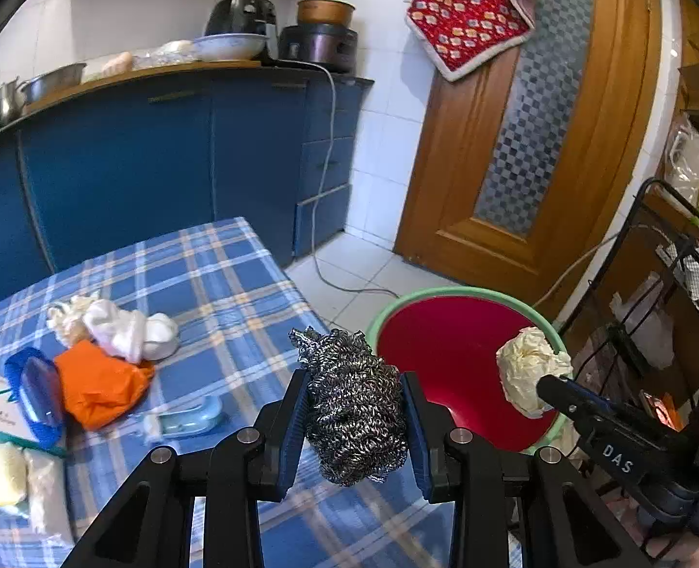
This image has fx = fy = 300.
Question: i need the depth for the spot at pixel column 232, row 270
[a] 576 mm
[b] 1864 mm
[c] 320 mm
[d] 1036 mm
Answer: c

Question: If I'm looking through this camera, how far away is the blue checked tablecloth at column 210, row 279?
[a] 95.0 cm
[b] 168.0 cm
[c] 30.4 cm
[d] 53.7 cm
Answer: c

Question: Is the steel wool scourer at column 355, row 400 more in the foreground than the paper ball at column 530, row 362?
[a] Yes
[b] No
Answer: a

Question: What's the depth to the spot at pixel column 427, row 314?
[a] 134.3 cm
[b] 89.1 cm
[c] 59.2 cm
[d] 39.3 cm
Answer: d

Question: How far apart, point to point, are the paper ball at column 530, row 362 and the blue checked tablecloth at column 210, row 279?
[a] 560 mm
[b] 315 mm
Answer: b

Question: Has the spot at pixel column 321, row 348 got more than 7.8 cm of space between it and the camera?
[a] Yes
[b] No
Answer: a

